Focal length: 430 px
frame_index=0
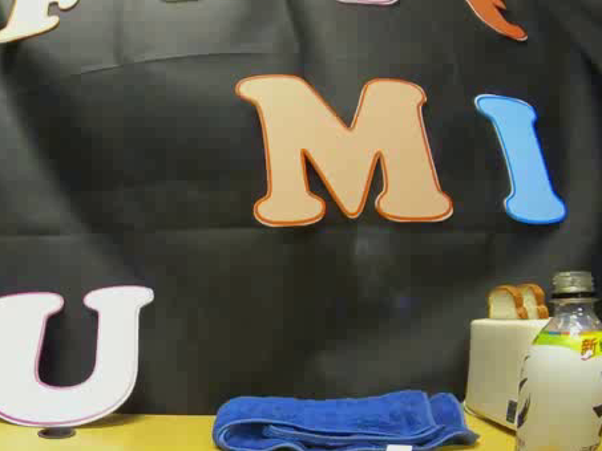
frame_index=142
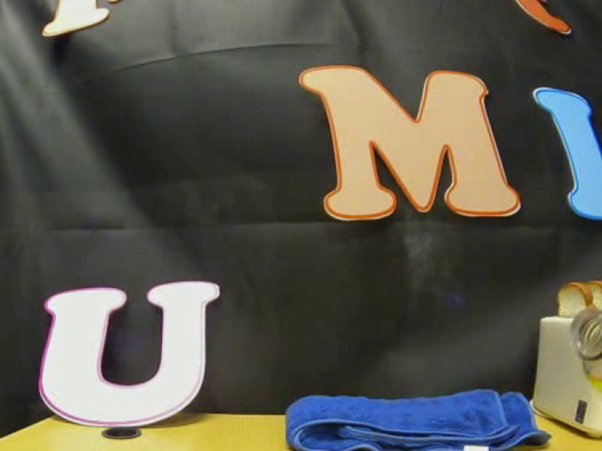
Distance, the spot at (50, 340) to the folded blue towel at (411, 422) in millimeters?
584mm.
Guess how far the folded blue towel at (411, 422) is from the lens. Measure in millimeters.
488mm.
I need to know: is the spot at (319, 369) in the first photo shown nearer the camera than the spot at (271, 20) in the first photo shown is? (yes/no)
Yes.
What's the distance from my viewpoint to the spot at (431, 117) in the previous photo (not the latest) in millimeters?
832mm.
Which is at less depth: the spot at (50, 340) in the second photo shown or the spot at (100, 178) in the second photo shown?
The spot at (50, 340) in the second photo shown.
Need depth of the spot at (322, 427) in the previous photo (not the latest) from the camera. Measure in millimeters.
484mm.
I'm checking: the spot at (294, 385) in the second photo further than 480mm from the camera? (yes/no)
Yes.
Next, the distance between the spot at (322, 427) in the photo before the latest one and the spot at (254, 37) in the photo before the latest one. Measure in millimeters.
827mm.
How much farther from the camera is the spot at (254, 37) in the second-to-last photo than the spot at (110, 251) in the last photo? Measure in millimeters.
109mm.
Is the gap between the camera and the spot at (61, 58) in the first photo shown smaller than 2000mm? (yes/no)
Yes.
